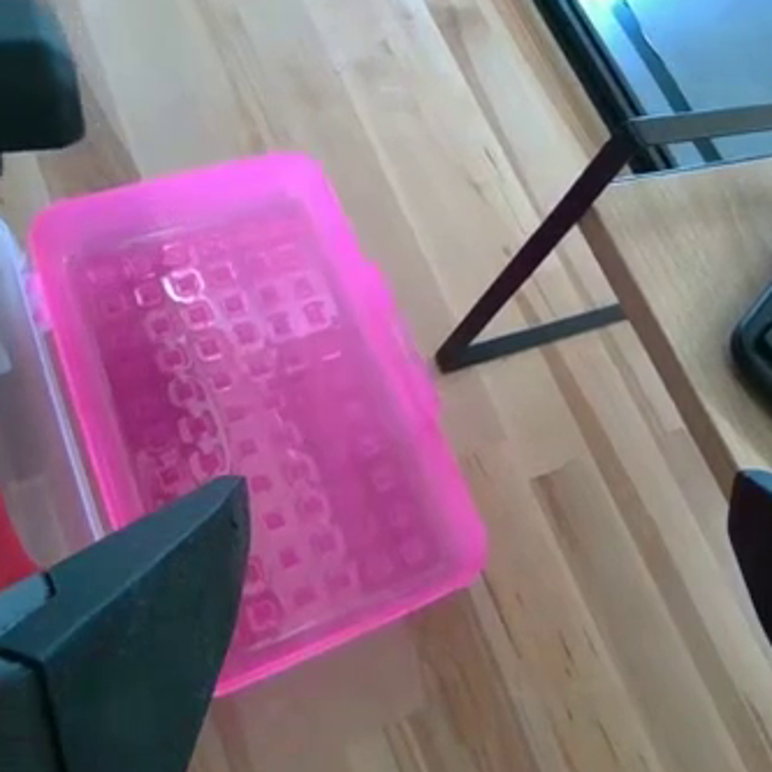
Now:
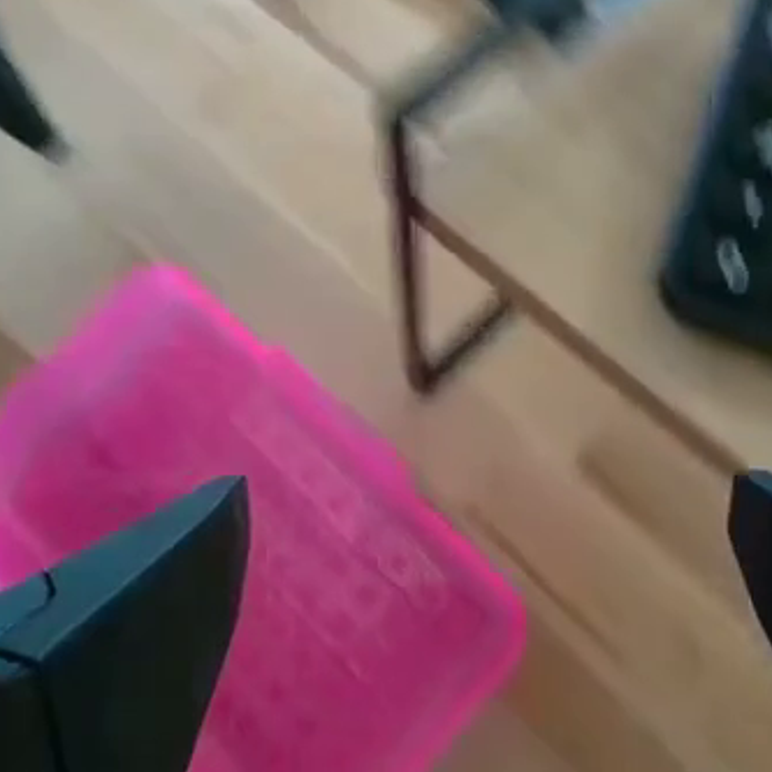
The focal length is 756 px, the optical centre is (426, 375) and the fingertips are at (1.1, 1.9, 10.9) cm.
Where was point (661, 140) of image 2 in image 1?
[754, 250]
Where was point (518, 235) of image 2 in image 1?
[647, 259]
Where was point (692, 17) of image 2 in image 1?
out of view
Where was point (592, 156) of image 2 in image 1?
[709, 237]
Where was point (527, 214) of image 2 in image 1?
[657, 250]
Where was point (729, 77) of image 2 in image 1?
out of view
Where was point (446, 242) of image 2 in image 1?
[592, 243]
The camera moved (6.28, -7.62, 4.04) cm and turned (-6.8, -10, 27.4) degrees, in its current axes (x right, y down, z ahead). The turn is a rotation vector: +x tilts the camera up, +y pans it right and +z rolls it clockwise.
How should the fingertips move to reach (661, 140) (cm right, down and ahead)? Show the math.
In image 1: (754, 250)
Lens distortion: small
With the camera's turn undone = (754, 250) rotated by (6.8, 10, -27.4) degrees = (804, -48)
Shift in y = -48 - 140 = -188 px
Pixels from centre = -48 - 375 = -423 px
Depth = (focal length · move down - pixels from centre · move ahead) / shift = (756 · (-7.62) - (-423) · 4.04) / (-188) = (-5760.72 - (-1708.92)) / (-188) = -4051.8 / (-188) = 21.6 cm
Right of the camera = (x - centre x) · depth / focal length = (661 - 426) · 21.6 / 756 = 6.7 cm
Down from the camera = (y - centre y) · depth / focal length = (140 - 375) · 21.6 / 756 = -6.7 cm
Offset = (right, down, depth) - fingertips = (6.7, -6.7, 21.6) - (1.1, 1.9, 10.9) = (5.6, -8.6, 10.7) cm
Between the fingers? no
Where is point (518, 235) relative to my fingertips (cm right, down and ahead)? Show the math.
In image 1: (647, 259)
Lens distortion: small
With the camera's turn undone = (647, 259) rotated by (6.8, 10, -27.4) degrees = (694, 26)
Shift in y = 26 - 235 = -209 px
Pixels from centre = 26 - 375 = -349 px
Depth = (focal length · move down - pixels from centre · move ahead) / shift = (756 · (-7.62) - (-349) · 4.04) / (-209) = (-5760.72 - (-1409.96)) / (-209) = -4350.76 / (-209) = 20.8 cm
Right of the camera = (x - centre x) · depth / focal length = (518 - 426) · 20.8 / 756 = 2.5 cm
Down from the camera = (y - centre y) · depth / focal length = (235 - 375) · 20.8 / 756 = -3.9 cm
Offset = (right, down, depth) - fingertips = (2.5, -3.9, 20.8) - (1.1, 1.9, 10.9) = (1.4, -5.8, 9.9) cm
Between the fingers? no
